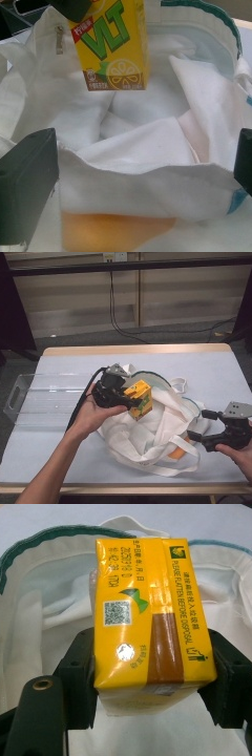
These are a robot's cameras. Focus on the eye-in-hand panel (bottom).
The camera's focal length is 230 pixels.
Find out if the carton @ (144, 614) is farther than 13 centimetres from the camera
True or false? Answer: False.
Relative to the camera, is point (225, 597) nearer than point (176, 680)? True or false? Answer: False.
Which is further into the scene, point (159, 726) or point (1, 648)? Answer: Point (159, 726).
Which of point (235, 676) and point (38, 660) is at the greater distance from the camera? Answer: Point (38, 660).
